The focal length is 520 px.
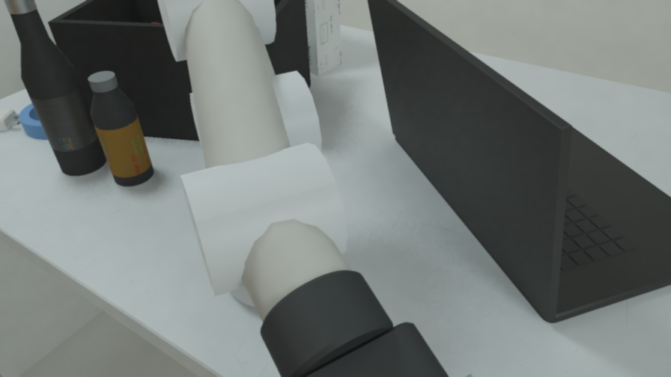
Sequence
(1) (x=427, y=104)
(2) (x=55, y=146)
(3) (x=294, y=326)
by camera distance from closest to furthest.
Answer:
(3) (x=294, y=326) < (1) (x=427, y=104) < (2) (x=55, y=146)

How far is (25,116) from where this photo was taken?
790 millimetres

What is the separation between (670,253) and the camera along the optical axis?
532 mm

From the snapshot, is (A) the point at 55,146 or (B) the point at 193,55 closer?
(B) the point at 193,55

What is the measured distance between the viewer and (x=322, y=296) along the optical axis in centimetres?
28.4

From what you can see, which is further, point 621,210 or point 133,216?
point 133,216

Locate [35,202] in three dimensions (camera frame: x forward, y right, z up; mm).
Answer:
(658, -379, -18)

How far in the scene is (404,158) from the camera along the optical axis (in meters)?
0.71

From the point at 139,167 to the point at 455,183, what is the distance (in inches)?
15.61

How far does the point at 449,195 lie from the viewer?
0.61m

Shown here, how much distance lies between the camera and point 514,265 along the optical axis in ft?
1.65

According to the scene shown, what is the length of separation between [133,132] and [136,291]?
212 mm

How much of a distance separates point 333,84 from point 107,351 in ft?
3.62

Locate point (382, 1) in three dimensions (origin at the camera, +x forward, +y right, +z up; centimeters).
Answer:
(56.8, 5.1, 20.5)

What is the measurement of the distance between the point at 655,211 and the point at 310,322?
48.6cm

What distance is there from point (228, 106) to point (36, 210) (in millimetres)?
416

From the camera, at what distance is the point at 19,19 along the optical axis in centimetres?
58.6

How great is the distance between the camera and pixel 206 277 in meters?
0.54

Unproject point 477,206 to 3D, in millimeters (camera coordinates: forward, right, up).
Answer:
(535, 146, -19)

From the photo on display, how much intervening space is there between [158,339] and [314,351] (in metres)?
0.28

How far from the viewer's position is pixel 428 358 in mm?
289

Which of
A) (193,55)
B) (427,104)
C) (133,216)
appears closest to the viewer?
(193,55)

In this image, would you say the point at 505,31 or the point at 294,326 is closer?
the point at 294,326
